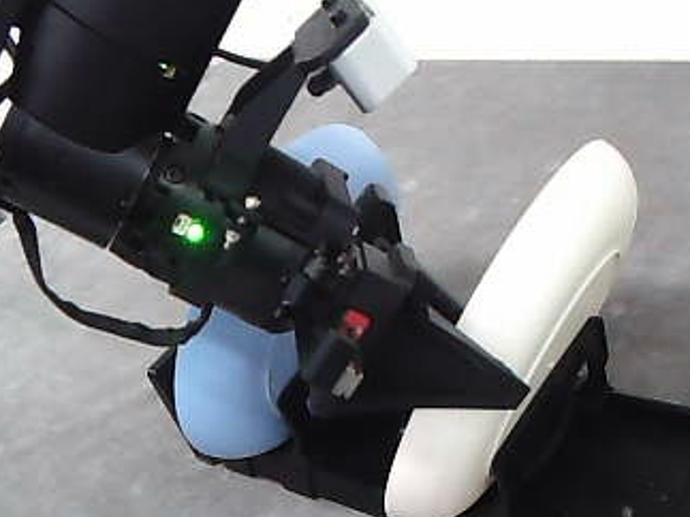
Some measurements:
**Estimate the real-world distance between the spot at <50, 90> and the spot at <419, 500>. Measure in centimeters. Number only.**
22.2

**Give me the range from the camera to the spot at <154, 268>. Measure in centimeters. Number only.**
36.2

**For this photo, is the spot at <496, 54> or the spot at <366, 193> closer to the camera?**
spot at <366, 193>

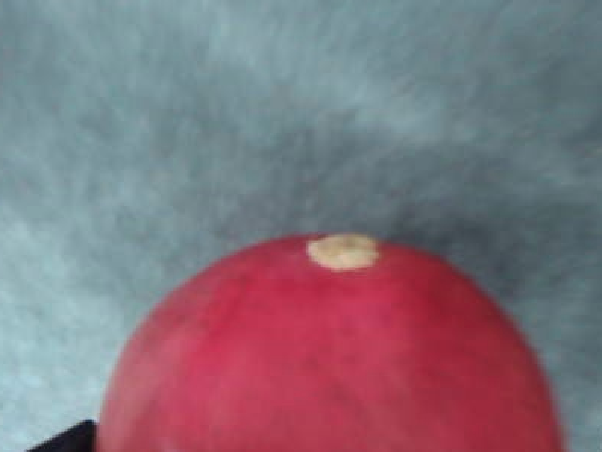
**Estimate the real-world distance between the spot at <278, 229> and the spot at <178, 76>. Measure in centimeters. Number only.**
3.9

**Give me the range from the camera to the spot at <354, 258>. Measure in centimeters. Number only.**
10.5

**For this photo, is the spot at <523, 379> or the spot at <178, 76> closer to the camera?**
spot at <523, 379>

